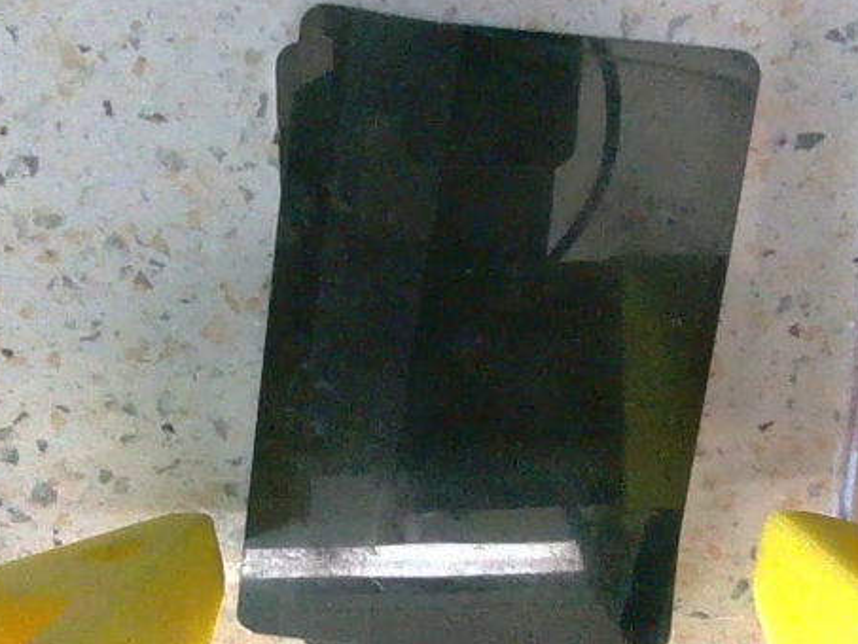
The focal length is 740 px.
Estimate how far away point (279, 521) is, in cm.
10.3
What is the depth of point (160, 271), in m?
0.093
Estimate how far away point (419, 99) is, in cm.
8.8
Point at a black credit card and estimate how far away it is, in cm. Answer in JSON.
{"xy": [500, 381], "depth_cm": 9.8}
